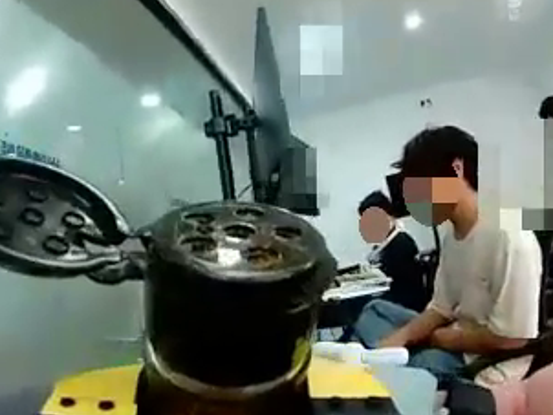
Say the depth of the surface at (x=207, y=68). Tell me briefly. The distance between the lens and the surface at (x=207, y=68) is 7.8 feet.
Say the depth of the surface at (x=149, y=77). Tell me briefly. The distance between the lens and the surface at (x=149, y=77) is 5.0 feet.
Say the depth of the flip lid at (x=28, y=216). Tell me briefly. The distance between the lens and the flip lid at (x=28, y=216) is 0.3 feet.
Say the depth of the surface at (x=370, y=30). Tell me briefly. The distance between the lens and the surface at (x=370, y=30) is 7.7 feet.
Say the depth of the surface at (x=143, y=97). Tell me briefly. The distance between the lens and the surface at (x=143, y=97) is 4.7 feet.
